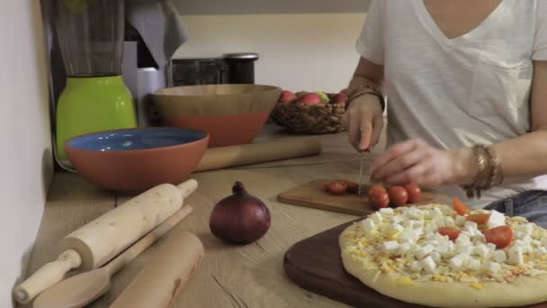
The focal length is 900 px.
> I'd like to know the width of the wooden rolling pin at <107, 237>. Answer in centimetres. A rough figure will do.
Approximately 5 centimetres.
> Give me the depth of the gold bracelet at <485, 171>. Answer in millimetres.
Approximately 1393 millimetres.
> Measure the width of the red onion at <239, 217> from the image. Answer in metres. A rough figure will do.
Approximately 0.08 metres.
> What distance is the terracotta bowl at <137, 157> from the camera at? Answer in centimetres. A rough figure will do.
Approximately 142 centimetres.
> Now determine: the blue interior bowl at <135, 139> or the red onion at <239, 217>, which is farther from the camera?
The blue interior bowl.
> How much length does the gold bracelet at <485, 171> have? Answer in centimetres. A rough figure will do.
Approximately 8 centimetres.
